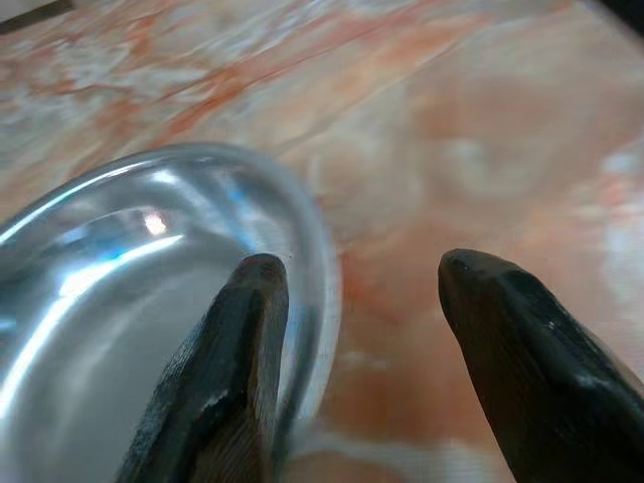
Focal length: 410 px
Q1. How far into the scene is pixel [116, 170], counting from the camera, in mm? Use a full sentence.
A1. The distance between the lens and pixel [116, 170] is 168 millimeters.

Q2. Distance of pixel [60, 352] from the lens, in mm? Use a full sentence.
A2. In camera coordinates, pixel [60, 352] has a depth of 166 millimeters.

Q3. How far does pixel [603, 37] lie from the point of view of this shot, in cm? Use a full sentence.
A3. Pixel [603, 37] lies at roughly 21.2 centimeters from the camera.

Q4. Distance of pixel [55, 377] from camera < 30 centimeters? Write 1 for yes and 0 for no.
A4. 1

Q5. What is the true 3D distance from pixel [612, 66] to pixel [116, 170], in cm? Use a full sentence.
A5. The actual distance between pixel [612, 66] and pixel [116, 170] is close to 23.5 centimeters.

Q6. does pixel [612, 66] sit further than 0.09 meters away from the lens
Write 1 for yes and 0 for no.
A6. 1

